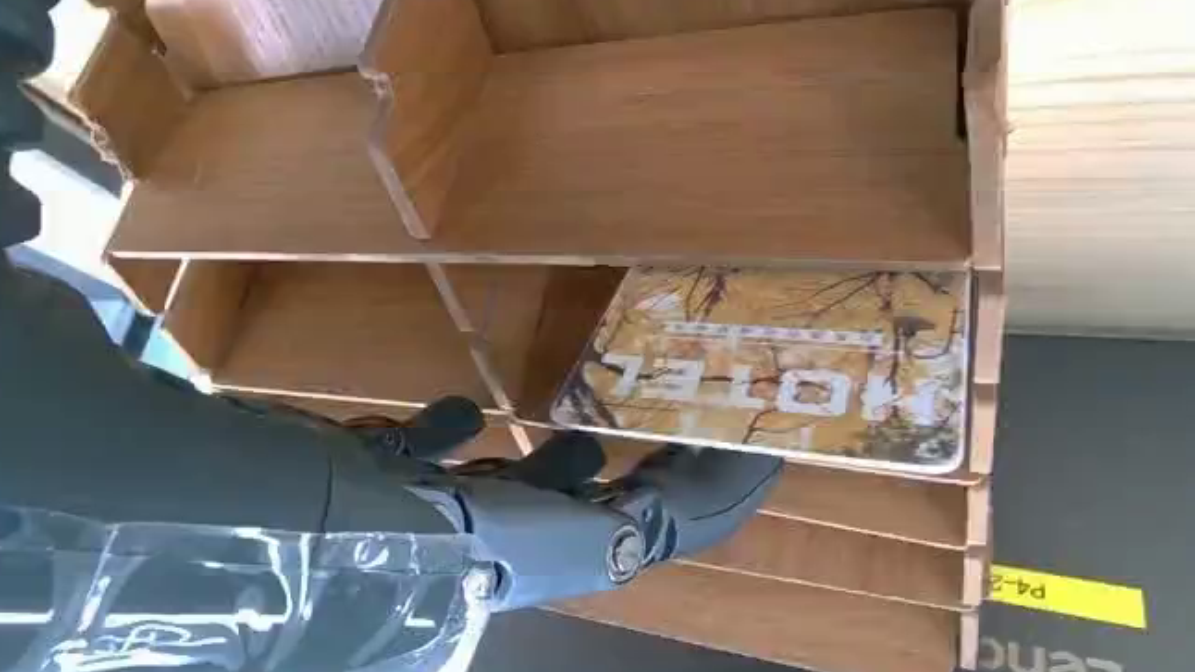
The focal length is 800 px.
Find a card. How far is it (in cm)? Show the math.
Location: (776, 363)
Endpoints: (581, 360), (966, 372)
Apparent size = √((966 − 581)² + (372 − 360)²) = 385 px
Real size ≈ 5.2 cm
Depth = focal length × real size ÷ apparent size = 800 × 5.2 ÷ 385 = 10.8 cm
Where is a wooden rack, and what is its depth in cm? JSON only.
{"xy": [685, 139], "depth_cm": 14.2}
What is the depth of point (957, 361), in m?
0.101
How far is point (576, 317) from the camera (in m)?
0.191
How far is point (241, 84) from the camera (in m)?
0.207
